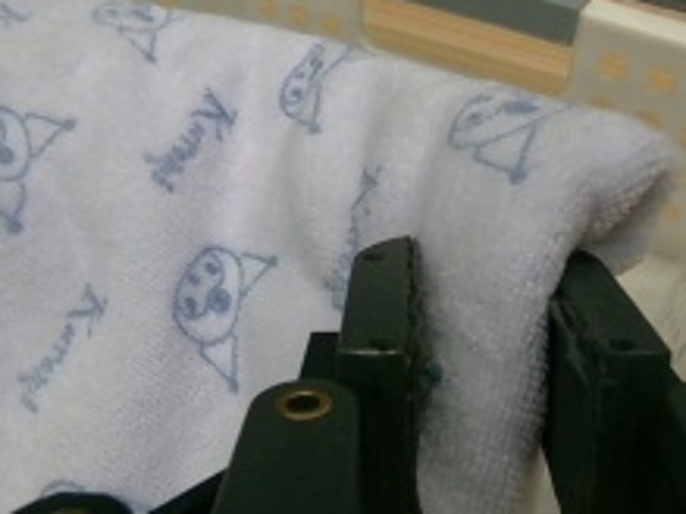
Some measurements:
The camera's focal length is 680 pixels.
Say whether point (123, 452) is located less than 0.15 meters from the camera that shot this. Yes.
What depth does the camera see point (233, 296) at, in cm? Somewhere near 12.0 centimeters.
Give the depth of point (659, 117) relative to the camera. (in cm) Maybe 20.0 centimeters.
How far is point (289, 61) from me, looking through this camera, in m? That's 0.149 meters.
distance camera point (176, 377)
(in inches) Maybe 4.5 inches.
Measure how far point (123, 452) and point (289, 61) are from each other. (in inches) Roughly 3.4 inches.
